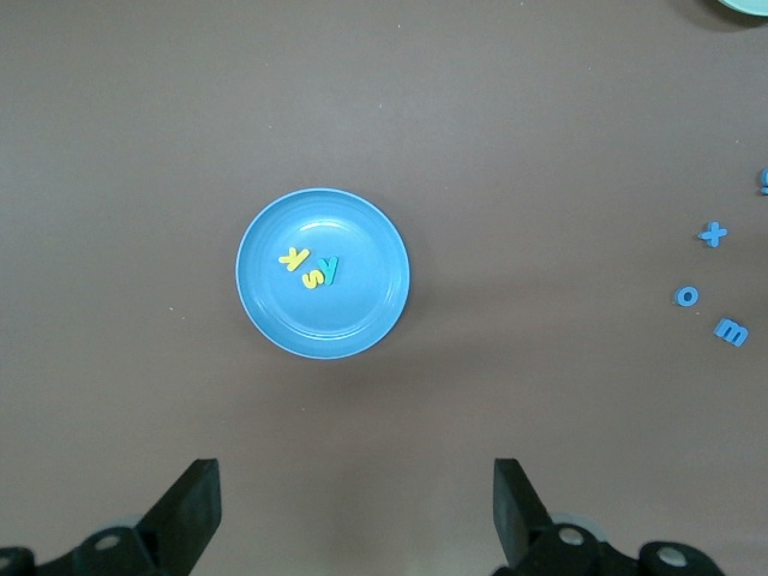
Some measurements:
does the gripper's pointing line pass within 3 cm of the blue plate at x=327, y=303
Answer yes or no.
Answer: no
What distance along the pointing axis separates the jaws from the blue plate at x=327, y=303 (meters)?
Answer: 0.392 m
